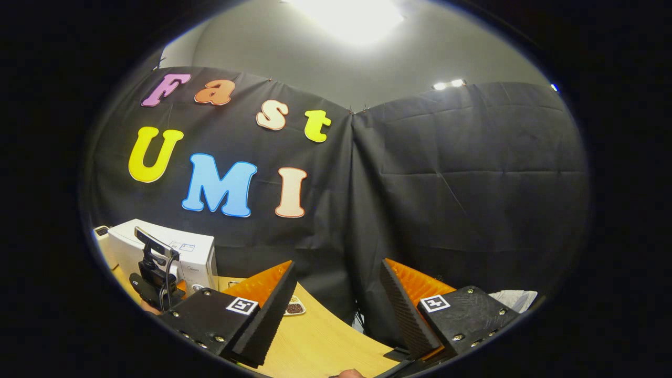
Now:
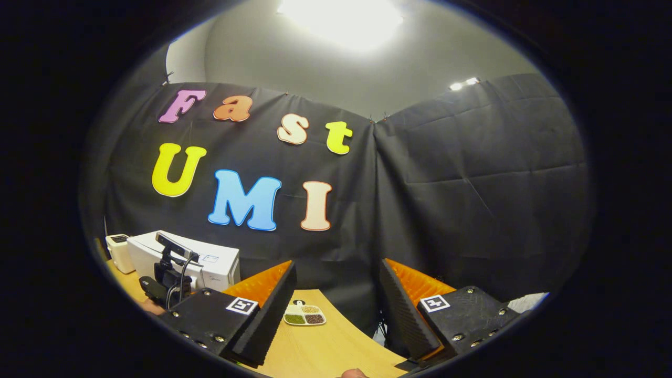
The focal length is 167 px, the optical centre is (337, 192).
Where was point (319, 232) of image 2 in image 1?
[293, 219]
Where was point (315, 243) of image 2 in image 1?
[289, 231]
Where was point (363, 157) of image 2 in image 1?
[339, 146]
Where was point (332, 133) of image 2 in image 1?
[310, 120]
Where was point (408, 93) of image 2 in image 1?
[390, 87]
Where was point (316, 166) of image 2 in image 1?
[292, 153]
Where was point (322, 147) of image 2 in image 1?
[299, 134]
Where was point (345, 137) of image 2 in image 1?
[323, 126]
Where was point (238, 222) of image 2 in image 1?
[212, 209]
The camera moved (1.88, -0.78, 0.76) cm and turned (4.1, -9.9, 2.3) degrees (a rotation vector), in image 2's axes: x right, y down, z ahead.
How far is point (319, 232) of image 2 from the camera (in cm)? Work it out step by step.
Same point in image 1: (293, 219)
Lens distortion: small
With the camera's turn undone = (293, 219) rotated by (-4.1, 9.9, -2.3) degrees = (324, 232)
Shift in x = 324 - 319 = 5 px, too small to triangulate
Depth by eye ~ 86.1 cm
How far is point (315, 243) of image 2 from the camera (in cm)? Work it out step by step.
Same point in image 1: (289, 231)
Lens distortion: too large to triangulate
Depth by eye ~ 83.6 cm
